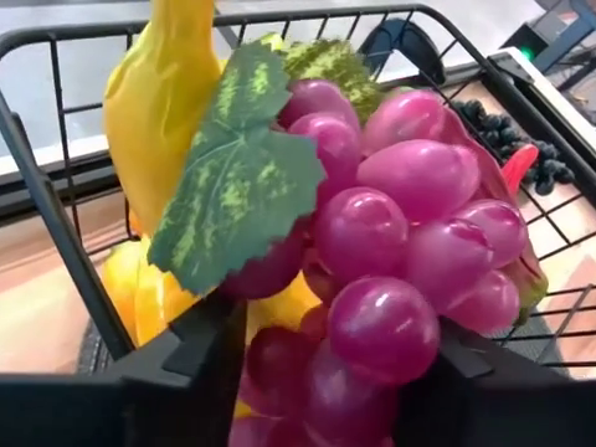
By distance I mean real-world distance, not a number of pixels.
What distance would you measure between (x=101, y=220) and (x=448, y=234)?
0.216 meters

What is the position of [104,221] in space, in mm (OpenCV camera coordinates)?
(-118, -1, 239)

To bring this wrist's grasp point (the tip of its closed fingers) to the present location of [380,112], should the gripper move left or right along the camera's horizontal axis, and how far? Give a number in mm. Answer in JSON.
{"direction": "right", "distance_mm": 18}

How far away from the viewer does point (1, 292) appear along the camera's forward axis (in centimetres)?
19.7

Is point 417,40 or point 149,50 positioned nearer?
point 149,50

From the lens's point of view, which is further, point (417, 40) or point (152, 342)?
point (417, 40)

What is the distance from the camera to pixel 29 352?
0.190m

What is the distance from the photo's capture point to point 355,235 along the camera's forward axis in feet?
0.261

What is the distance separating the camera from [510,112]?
0.542 m

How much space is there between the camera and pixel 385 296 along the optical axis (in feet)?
0.231

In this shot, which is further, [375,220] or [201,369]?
[375,220]

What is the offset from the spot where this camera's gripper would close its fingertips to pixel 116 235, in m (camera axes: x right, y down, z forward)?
(-0.114, -0.013, 0.128)

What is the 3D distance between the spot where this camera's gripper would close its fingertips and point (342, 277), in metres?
0.028

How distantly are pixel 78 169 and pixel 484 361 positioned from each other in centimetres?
24.0

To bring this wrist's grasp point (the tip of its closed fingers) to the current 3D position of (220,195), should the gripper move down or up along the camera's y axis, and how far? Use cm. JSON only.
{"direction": "up", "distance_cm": 2.6}

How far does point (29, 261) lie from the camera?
0.210 metres

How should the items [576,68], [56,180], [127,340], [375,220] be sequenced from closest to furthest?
[375,220] → [127,340] → [56,180] → [576,68]

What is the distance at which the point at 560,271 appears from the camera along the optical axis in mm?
416

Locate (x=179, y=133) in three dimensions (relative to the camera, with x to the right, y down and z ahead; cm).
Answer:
(-3.1, -2.3, 10.3)

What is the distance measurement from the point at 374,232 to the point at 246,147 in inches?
1.25

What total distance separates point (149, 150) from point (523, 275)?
0.189 m

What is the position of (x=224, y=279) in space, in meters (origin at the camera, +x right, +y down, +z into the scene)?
(-0.015, 0.011, 0.080)

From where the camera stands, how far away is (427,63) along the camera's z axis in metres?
0.449

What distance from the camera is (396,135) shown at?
0.102 meters

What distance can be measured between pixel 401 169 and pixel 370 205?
1.4 centimetres

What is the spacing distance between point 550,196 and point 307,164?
498mm

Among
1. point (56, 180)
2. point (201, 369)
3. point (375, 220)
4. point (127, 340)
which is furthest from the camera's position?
point (56, 180)
